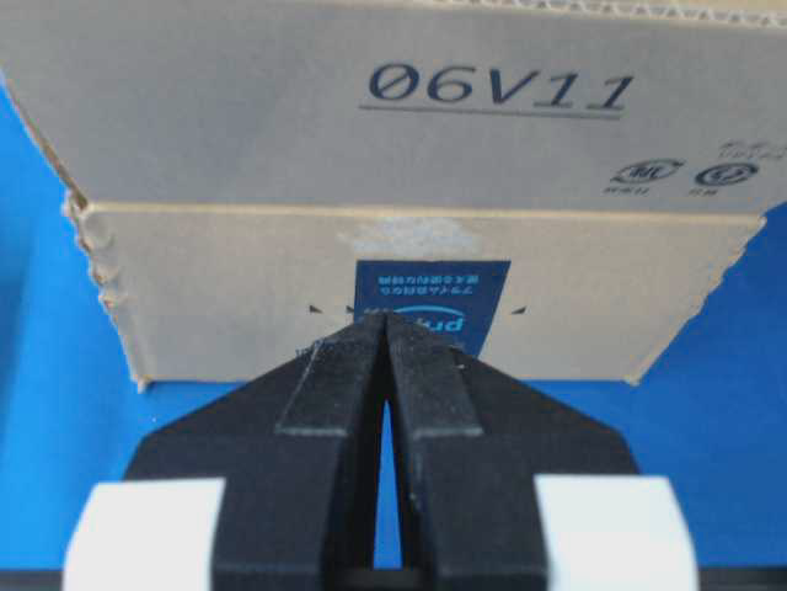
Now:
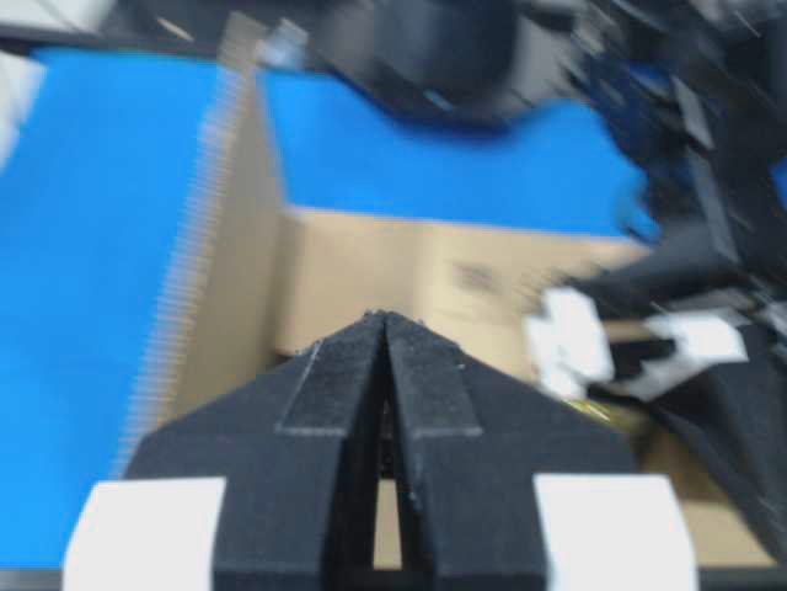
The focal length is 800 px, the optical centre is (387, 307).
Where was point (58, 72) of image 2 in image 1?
out of view
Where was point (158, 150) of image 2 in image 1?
out of view
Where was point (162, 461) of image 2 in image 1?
on the gripper
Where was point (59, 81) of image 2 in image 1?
out of view
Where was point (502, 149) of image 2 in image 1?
out of view
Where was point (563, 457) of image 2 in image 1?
on the gripper
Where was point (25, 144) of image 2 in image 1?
out of view
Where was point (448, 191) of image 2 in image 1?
out of view
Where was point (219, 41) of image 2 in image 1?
out of view
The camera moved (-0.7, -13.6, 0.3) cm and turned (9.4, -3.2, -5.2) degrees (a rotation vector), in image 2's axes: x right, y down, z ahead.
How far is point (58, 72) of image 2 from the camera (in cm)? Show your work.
Match in image 1: out of view, so can't triangulate
Depth ≈ 69.0 cm
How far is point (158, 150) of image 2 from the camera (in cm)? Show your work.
Match in image 1: out of view, so can't triangulate
Depth ≈ 62.0 cm
